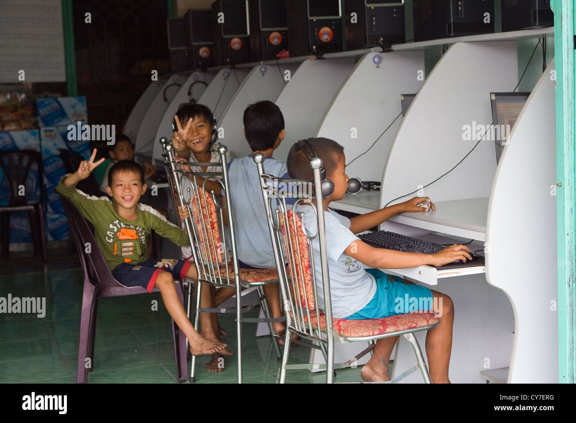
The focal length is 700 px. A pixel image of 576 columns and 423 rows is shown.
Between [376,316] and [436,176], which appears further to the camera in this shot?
[436,176]

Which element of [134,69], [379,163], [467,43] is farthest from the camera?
[134,69]

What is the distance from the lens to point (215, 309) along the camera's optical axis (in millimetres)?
2494

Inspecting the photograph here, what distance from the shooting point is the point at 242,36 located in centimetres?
448

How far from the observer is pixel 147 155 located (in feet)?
17.2

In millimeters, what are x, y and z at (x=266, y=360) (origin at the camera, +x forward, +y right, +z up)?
(2748, -83, -587)

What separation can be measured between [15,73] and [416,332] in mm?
4444

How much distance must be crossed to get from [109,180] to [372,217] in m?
1.12

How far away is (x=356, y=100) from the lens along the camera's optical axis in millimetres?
2740

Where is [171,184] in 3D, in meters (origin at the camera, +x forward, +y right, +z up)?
(2.72, -0.45, 0.11)

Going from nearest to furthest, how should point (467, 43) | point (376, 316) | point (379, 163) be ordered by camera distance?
point (376, 316) < point (467, 43) < point (379, 163)

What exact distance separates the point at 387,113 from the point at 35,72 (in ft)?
13.0

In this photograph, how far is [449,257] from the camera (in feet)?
5.81

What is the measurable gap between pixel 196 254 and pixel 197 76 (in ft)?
9.37

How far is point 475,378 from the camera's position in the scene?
2342 mm

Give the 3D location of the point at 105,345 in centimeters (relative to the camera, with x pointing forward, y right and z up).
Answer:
(301, -79, -58)

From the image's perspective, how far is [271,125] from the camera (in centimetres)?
254

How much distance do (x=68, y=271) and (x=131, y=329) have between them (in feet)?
4.69

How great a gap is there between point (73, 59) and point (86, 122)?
705 millimetres

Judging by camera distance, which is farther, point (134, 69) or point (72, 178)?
point (134, 69)

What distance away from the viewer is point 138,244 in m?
2.66

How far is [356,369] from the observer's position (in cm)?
264

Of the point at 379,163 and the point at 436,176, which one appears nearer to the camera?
the point at 436,176
